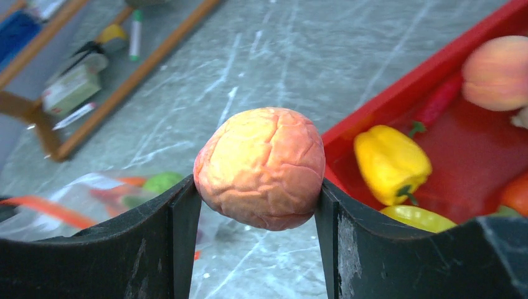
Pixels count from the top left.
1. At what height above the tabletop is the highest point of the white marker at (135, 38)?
2.8 cm
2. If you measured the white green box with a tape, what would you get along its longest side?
12.7 cm
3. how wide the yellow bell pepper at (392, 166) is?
7.1 cm
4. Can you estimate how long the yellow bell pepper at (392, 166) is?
10.0 cm
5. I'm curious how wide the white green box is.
6.7 cm
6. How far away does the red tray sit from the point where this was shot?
32.9 cm
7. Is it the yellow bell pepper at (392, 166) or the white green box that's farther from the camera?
the white green box
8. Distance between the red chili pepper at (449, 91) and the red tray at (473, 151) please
8.0 cm
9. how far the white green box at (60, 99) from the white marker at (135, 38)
19.4 cm
